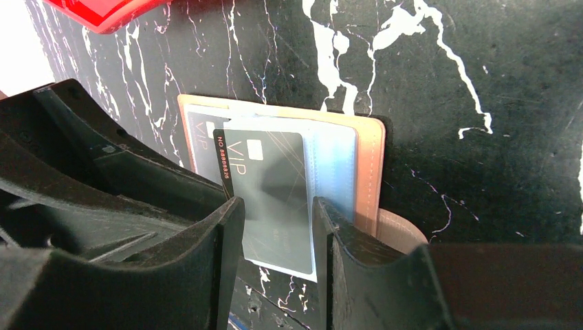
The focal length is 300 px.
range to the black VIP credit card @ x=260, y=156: 155 mm
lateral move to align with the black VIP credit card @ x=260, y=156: left: 8 mm
